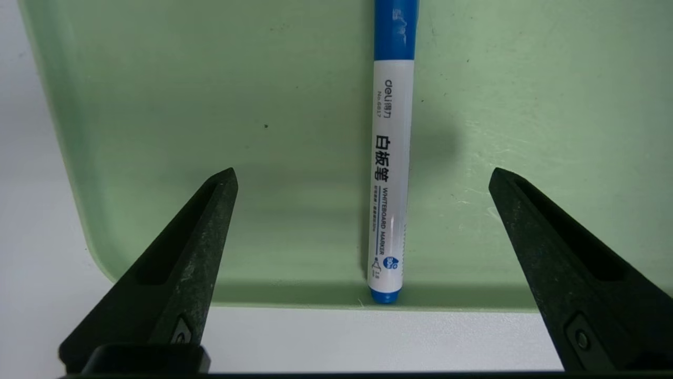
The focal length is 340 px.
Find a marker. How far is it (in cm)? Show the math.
Location: (393, 88)
Edge pixels: (372, 150), (409, 151)
Size in the image = √((409 - 372)² + (151 - 150)²) = 37 px
Actual size ≈ 1.5 cm
Depth = focal length × actual size / size in the image = 340 × 1.5 / 37 = 13.8 cm
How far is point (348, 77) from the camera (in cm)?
14.3
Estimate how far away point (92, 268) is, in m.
0.183
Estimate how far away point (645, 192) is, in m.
0.151
